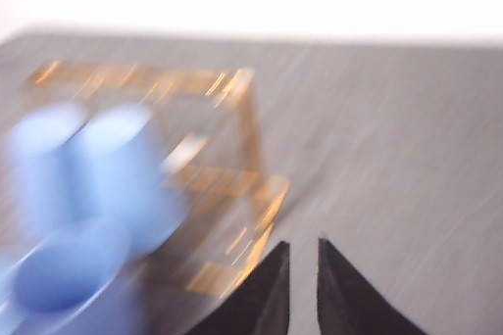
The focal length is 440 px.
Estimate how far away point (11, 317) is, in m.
0.30
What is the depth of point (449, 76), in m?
0.66
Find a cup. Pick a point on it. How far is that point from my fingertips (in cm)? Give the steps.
Where the fingertips would meet: at (305, 255), depth ≈ 12.3 cm
Cup: at (121, 148), depth ≈ 37.2 cm
Ahead = object depth − fingertip depth = 37.2 − 12.3 = 24.9 cm
Right of the fingertips ≈ -15.3 cm
Down from the fingertips ≈ -3.1 cm
Straight-line distance = √(ahead² + right² + down²) = √(24.9² + (-15.3)² + (-3.1)²) = 29.4 cm
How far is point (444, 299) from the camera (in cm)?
38.6
